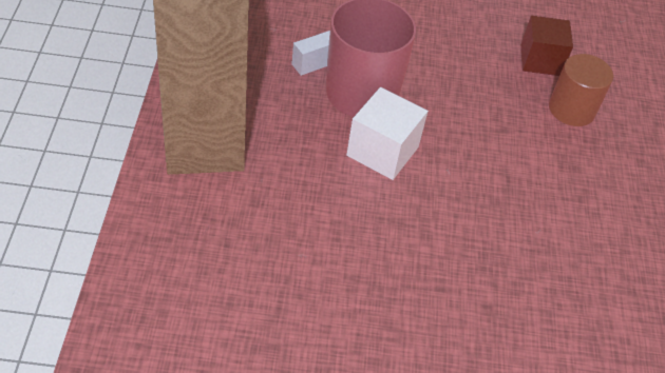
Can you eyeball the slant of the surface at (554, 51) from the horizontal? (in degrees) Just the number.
90
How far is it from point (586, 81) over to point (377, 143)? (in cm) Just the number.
15
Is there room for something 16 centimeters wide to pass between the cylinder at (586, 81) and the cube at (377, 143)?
no
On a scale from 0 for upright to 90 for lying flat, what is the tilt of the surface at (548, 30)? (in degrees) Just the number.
90
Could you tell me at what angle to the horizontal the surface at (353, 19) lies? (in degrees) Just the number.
89
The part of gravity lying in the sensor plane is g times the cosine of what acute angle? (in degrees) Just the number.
51
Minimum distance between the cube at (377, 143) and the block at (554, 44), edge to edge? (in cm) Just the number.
12
